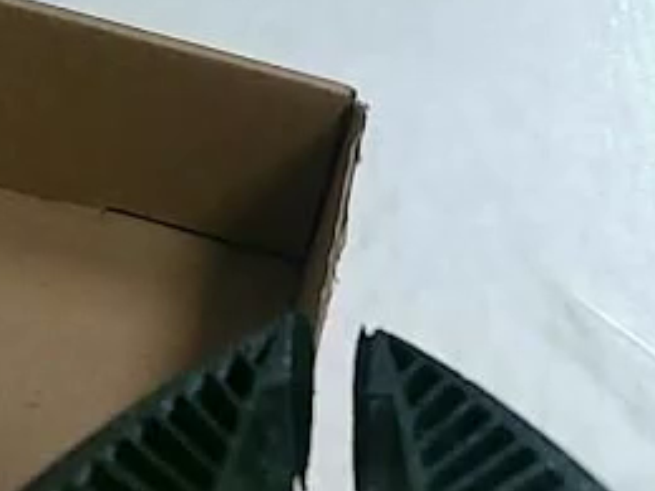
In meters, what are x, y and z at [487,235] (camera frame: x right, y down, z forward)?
(0.043, -0.003, 0.303)

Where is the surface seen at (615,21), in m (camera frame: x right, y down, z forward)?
(0.098, -0.076, 0.385)

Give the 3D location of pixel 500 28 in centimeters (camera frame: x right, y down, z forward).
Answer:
(5.7, -7.1, 37.1)

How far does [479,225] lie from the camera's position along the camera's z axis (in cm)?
30.5

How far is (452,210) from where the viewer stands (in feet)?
1.009

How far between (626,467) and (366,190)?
9.8 centimetres

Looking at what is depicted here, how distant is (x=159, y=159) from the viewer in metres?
0.254

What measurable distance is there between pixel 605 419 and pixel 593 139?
0.105 meters

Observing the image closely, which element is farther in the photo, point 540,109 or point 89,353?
point 540,109

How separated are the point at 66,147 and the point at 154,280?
3.6cm

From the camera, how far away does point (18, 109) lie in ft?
0.822

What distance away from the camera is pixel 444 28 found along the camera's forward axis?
1.199 ft

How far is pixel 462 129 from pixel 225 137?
10.7 centimetres

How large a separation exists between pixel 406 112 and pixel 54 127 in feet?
0.381

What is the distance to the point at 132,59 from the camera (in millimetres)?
234

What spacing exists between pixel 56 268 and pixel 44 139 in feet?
0.094

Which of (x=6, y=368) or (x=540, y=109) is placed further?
(x=540, y=109)

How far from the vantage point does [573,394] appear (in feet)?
0.879

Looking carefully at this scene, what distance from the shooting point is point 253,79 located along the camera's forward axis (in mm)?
232

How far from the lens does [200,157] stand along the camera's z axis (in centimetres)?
25.1
